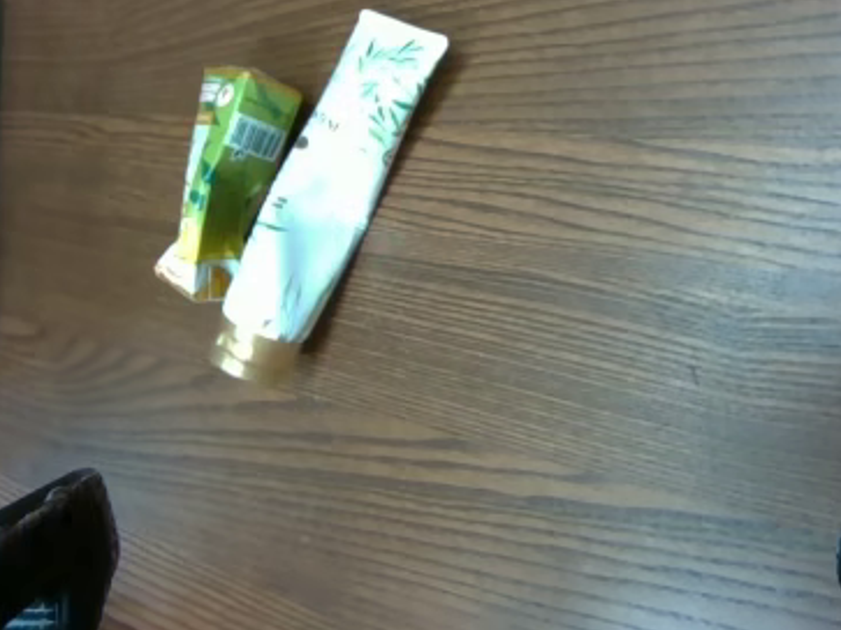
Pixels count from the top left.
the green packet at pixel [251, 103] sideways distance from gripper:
13 centimetres left
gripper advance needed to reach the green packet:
34 centimetres
